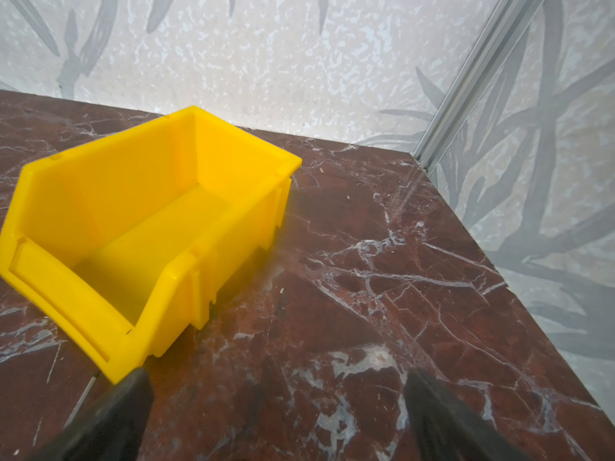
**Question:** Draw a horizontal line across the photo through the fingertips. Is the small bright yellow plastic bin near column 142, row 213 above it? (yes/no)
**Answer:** Yes.

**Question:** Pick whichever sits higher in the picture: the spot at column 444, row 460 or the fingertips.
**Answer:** The fingertips.

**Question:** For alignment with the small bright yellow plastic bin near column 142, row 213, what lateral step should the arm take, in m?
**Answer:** Left: 0.126 m.

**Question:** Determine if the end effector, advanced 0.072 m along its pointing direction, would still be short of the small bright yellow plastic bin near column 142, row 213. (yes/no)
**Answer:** Yes.

